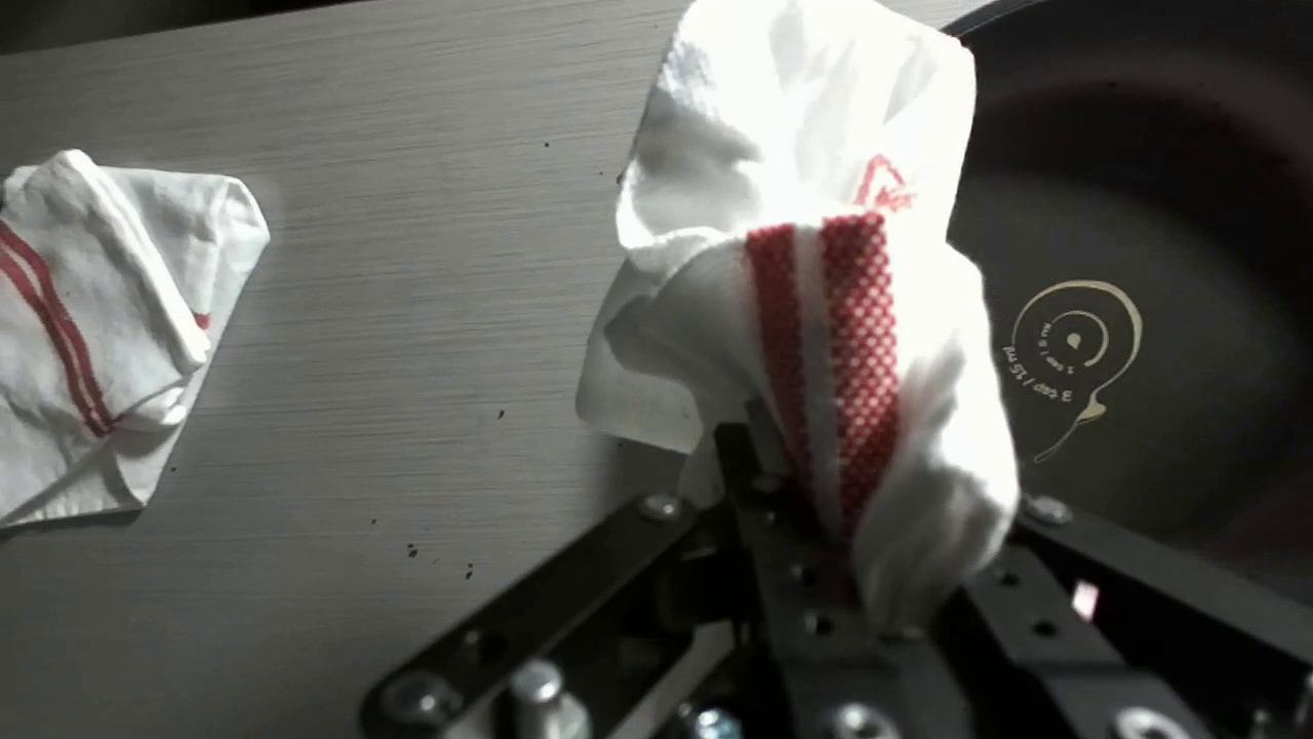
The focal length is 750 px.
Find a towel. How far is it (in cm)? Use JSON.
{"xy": [129, 242], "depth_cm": 40.9}
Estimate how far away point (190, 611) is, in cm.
48.1
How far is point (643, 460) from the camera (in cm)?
41.7
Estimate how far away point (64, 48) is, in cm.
41.7
